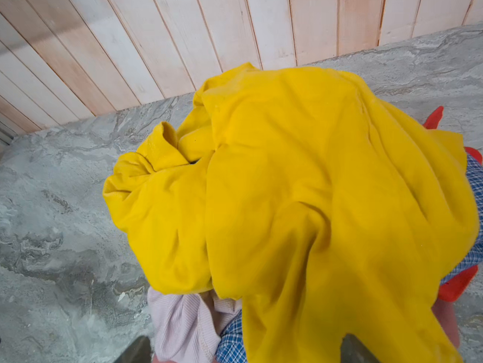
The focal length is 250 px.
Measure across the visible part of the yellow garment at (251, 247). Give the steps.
Real span ≈ 23.6 cm
Endpoints: (129, 241), (461, 259)
Span in pixels = √((461 - 129)² + (259 - 241)²) = 332 px
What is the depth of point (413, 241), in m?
0.126
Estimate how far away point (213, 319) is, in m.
0.215
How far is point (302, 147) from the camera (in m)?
0.168
